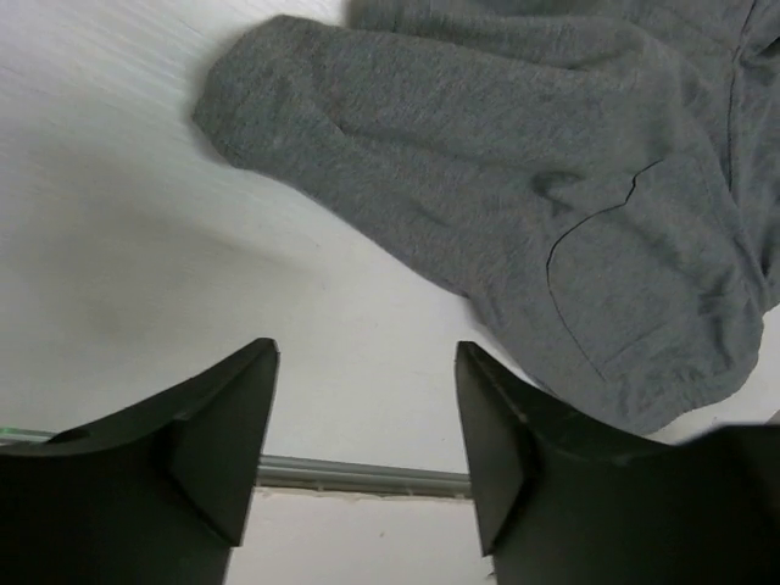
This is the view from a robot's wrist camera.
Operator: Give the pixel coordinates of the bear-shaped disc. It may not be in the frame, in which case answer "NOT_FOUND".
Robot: NOT_FOUND
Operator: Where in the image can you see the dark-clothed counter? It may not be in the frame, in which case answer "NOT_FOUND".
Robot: NOT_FOUND
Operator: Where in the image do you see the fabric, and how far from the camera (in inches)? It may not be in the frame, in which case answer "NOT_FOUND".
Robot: (x=512, y=183), 11.0 inches
